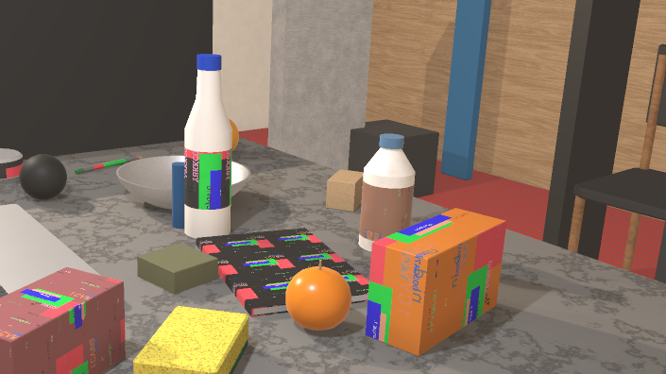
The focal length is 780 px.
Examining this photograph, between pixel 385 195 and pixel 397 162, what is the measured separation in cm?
4.2

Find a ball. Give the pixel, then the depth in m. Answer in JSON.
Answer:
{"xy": [42, 177], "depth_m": 1.076}

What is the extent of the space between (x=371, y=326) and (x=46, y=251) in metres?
0.397

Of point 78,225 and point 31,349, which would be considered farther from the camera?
point 78,225

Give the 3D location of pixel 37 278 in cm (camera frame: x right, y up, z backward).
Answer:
(-31.4, -9.7, -81.5)

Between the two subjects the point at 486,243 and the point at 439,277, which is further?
the point at 486,243

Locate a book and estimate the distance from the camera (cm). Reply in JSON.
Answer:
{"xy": [274, 265], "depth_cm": 89.5}

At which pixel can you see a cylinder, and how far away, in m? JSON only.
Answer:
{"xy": [178, 195], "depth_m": 1.013}

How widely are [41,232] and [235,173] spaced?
328mm

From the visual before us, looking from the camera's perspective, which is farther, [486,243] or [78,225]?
[78,225]

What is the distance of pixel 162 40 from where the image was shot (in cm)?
155.0

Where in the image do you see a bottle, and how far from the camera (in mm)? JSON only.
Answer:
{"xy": [386, 192], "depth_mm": 958}

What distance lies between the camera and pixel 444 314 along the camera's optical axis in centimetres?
75.0

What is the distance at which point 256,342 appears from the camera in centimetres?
73.3

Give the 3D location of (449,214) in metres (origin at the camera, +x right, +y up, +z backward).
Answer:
(0.123, -0.029, -0.829)

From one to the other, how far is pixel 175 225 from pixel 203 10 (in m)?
0.705

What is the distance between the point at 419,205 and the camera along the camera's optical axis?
1.189 metres

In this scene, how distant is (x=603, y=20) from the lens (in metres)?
2.440

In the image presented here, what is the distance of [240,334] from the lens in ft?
2.264

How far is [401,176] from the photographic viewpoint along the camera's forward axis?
956 mm

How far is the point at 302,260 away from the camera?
3.008 ft
